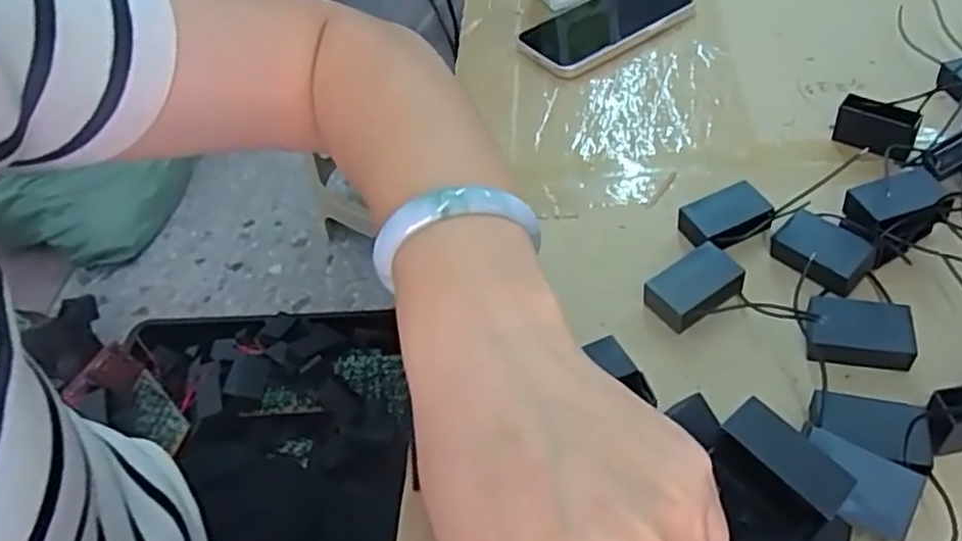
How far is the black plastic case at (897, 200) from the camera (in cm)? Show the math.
Endpoints: (843, 205), (950, 199)
True size ≈ 5.9 cm
Apparent size = √((950 - 843)² + (205 - 199)²) = 107 px
Focal length ≈ 700 px
Depth = focal length · true size / apparent size = 700 · 5.9 / 107 = 38.6 cm
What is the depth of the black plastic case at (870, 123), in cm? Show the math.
Endpoints: (835, 117), (916, 137)
True size ≈ 5.3 cm
Apparent size = √((916 - 835)² + (137 - 117)²) = 83 px
Depth = focal length · true size / apparent size = 700 · 5.3 / 83 = 44.7 cm
